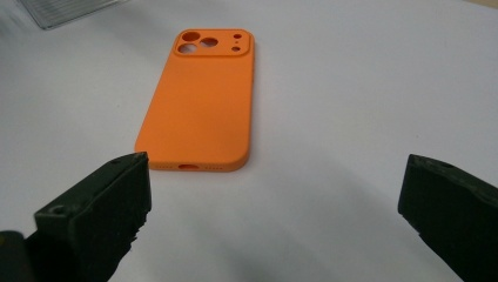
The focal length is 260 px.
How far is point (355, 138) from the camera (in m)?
0.179
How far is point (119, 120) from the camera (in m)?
0.194
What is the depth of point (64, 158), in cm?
17.4
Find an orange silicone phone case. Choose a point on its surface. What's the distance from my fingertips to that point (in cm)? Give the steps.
Where the fingertips would meet: at (269, 155), depth ≈ 11.2 cm
Orange silicone phone case: at (194, 135), depth ≈ 16.8 cm
Ahead = object depth − fingertip depth = 16.8 − 11.2 = 5.6 cm
Right of the fingertips ≈ -4.5 cm
Down from the fingertips ≈ -1.0 cm
Straight-line distance = √(ahead² + right² + down²) = √(5.6² + (-4.5)² + (-1.0)²) = 7.3 cm
